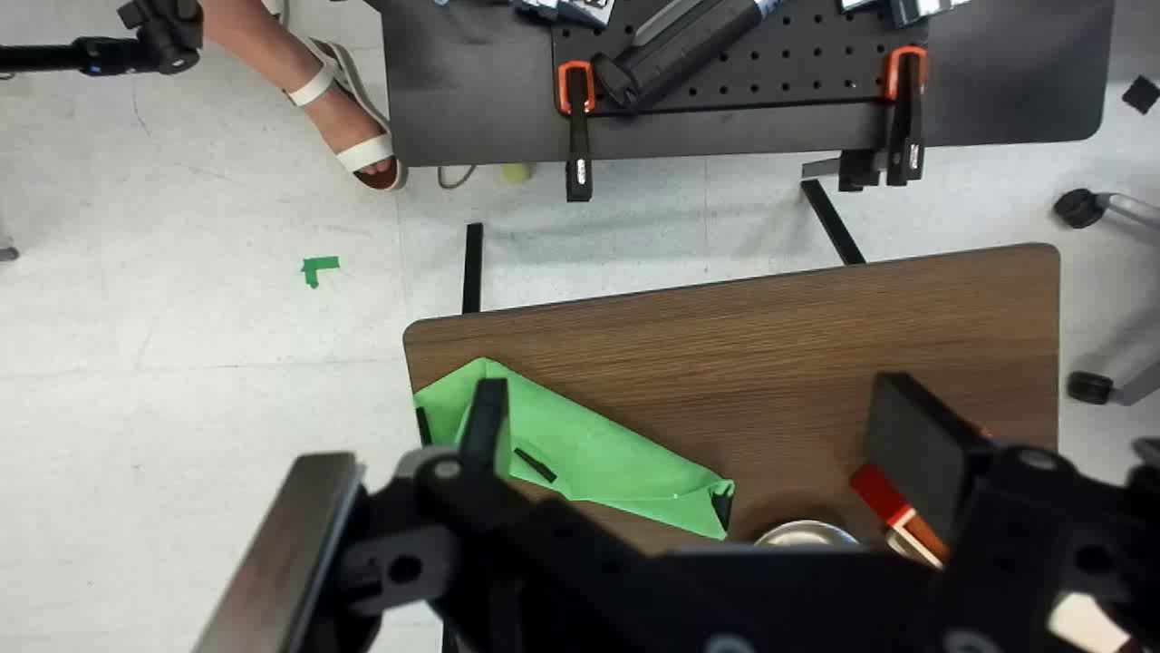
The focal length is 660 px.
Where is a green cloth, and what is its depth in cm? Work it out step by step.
Pixel: (613, 470)
Edge pixels: (429, 386), (717, 516)
Apparent size = sqrt((717 - 429)^2 + (516 - 386)^2) = 316 px
Actual size: about 32.3 cm
Distance from the camera = focal length * actual size / apparent size = 660 * 32.3 / 316 = 67.5 cm
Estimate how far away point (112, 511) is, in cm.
158.1
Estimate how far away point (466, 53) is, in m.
0.59
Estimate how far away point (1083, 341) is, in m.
1.43
